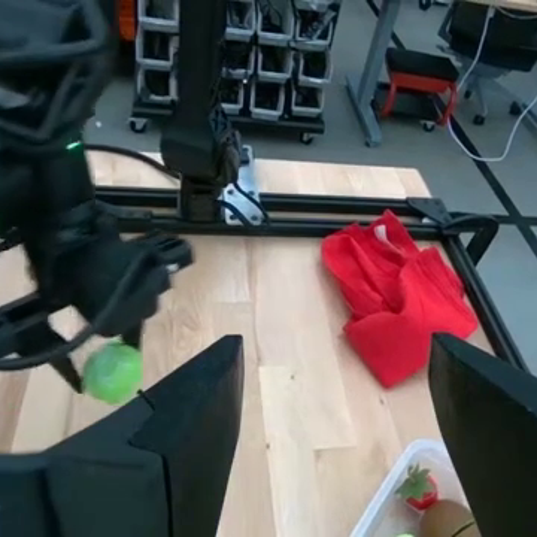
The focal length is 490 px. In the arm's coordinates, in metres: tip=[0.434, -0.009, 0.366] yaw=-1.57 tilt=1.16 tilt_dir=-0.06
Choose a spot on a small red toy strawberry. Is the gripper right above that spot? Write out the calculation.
Small red toy strawberry: at (416, 491)
Spot straight below the gripper: below the image
Gap right in the image ≈ 0.157 m
Gap up in the image ≈ 0.110 m
Image right, in the arm's axes = (cos(yaw), sin(yaw)) = (cos(-1.57), sin(-1.57)) = (0.001, -1.000)
Image up, in the arm's axes = (-sin(yaw), cos(yaw)) = (1.000, 0.001)
Move = gap right * image right + gap up * image up = 0.157 * (0.001, -1.000) + 0.110 * (1.000, 0.001) = (0.110, -0.157) m
Goal = tip + move = (0.434, -0.009) + (0.110, -0.157) = (0.544, -0.166) m
Distance to move = sqrt(0.110^2 + (-0.157)^2) = 0.192 m
Lined up (within 0.02 m)? 0.192 >= 0.02, so no
